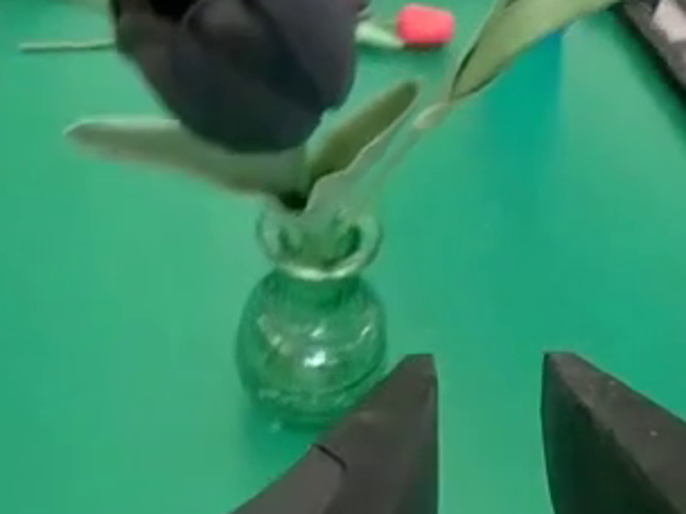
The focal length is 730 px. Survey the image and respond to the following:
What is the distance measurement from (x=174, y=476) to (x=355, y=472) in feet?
1.054

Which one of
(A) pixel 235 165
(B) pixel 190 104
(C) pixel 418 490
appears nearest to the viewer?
(C) pixel 418 490

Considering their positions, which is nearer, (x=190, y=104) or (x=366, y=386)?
(x=190, y=104)

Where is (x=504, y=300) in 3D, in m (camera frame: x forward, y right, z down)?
(0.451, 0.101, 0.027)

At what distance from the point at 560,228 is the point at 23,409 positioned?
341mm

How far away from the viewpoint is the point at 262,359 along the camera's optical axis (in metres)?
0.346

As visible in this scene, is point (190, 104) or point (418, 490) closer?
point (418, 490)

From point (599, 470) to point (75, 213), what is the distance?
437 mm

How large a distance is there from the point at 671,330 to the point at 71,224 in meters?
0.376

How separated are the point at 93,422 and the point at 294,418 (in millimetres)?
104

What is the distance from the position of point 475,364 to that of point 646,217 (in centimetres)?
18.7

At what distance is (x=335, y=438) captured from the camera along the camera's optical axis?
7.7 cm

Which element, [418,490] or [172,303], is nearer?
[418,490]

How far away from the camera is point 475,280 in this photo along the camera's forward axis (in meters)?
0.459

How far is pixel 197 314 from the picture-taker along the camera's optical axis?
16.90 inches

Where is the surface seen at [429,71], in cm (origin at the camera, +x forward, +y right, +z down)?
(59.3, 7.1, -15.0)

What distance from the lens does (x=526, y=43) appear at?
23.3cm

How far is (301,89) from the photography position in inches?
4.34

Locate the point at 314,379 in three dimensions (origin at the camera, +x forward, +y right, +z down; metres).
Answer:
(0.340, -0.012, 0.056)

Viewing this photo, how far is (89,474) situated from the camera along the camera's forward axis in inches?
14.39

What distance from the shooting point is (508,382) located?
41.4cm

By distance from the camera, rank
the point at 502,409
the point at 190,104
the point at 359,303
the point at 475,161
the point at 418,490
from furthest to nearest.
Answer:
the point at 475,161
the point at 502,409
the point at 359,303
the point at 190,104
the point at 418,490

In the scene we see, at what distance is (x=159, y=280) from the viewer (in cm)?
44.1
